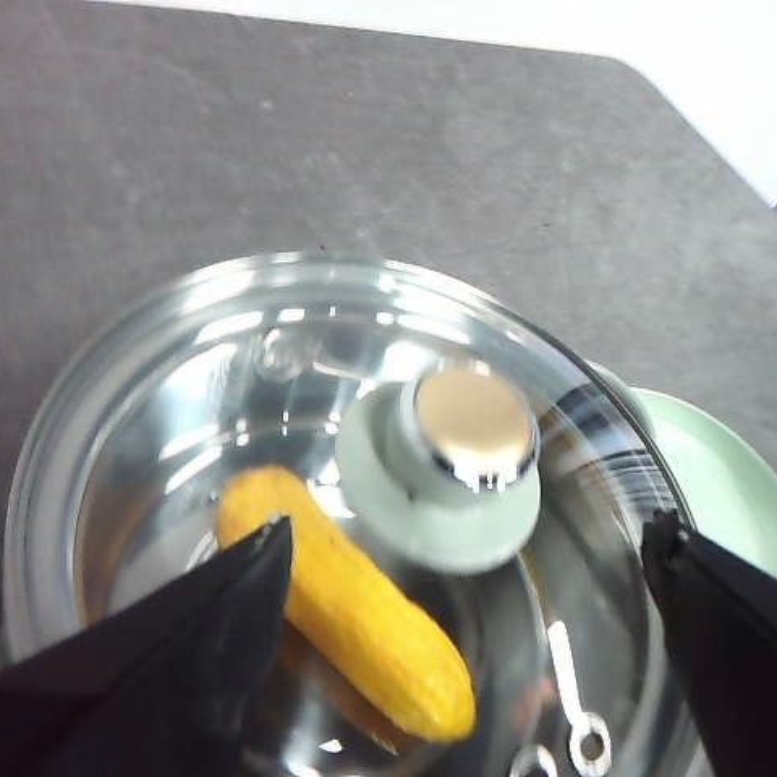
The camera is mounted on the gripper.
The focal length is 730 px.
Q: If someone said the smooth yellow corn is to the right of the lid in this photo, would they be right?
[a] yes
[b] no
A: b
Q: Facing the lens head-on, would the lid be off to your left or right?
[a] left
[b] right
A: a
